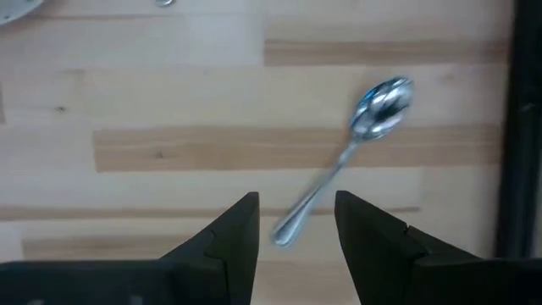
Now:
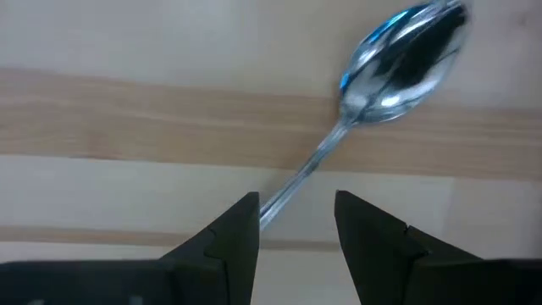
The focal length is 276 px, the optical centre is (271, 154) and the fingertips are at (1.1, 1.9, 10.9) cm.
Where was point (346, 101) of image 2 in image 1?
[355, 129]
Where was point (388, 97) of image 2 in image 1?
[376, 127]
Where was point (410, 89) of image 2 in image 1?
[387, 123]
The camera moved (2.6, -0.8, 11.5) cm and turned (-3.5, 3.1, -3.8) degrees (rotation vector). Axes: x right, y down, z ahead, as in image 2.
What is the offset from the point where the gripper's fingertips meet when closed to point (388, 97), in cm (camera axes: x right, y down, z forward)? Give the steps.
Same point in image 1: (376, 127)
Lens distortion: small
Corrected for the turn = (376, 127) rotated by (3.5, -3.1, 3.8) degrees = (362, 117)
Parallax in x = 362 - 388 = -26 px
Pixels from centre = 362 - 271 = 91 px
Depth = (focal length × move right - pixels from centre × move ahead) / parallax = (276 × 2.6 - 91 × 11.5) / (-26) = (717.6 - 1046.5) / (-26) = -328.9 / (-26) = 12.6 cm
Right of the camera = (x - centre x) × depth / focal length = (388 - 271) × 12.6 / 276 = 5.3 cm
Down from the camera = (y - centre y) × depth / focal length = (97 - 154) × 12.6 / 276 = -2.6 cm
Offset = (right, down, depth) - fingertips = (5.3, -2.6, 12.6) - (1.1, 1.9, 10.9) = (4.2, -4.5, 1.7) cm
Between the fingers? no
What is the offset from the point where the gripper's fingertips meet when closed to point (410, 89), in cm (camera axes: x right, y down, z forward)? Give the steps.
Same point in image 1: (387, 123)
Lens distortion: small
Corrected for the turn = (387, 123) rotated by (3.5, -3.1, 3.8) degrees = (373, 114)
Parallax in x = 373 - 410 = -37 px
Pixels from centre = 373 - 271 = 102 px
Depth = (focal length × move right - pixels from centre × move ahead) / parallax = (276 × 2.6 - 102 × 11.5) / (-37) = (717.6 - 1173) / (-37) = -455.4 / (-37) = 12.3 cm
Right of the camera = (x - centre x) × depth / focal length = (410 - 271) × 12.3 / 276 = 6.2 cm
Down from the camera = (y - centre y) × depth / focal length = (89 - 154) × 12.3 / 276 = -2.9 cm
Offset = (right, down, depth) - fingertips = (6.2, -2.9, 12.3) - (1.1, 1.9, 10.9) = (5.1, -4.8, 1.4) cm
Between the fingers? no
